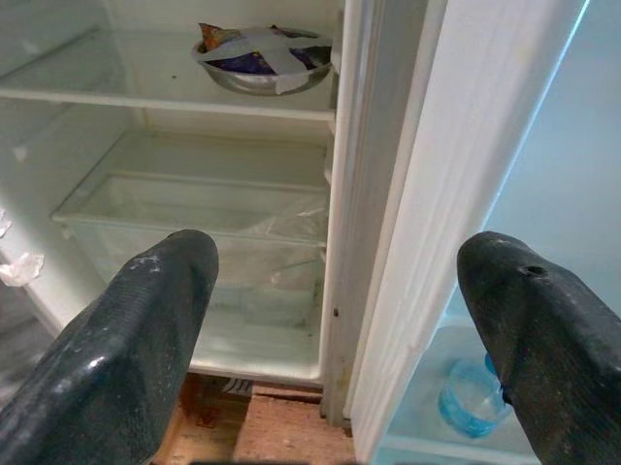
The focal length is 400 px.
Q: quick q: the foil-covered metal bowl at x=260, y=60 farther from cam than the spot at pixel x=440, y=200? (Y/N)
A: Y
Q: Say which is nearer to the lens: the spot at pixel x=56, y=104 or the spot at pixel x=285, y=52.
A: The spot at pixel x=285, y=52
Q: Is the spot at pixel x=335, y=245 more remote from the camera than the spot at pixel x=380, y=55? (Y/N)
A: Y
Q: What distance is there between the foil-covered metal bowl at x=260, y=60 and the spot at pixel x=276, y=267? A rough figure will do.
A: About 28 cm
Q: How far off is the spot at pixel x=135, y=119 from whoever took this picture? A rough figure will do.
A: About 70 cm
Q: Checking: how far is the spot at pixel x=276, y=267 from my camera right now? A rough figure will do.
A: About 57 cm
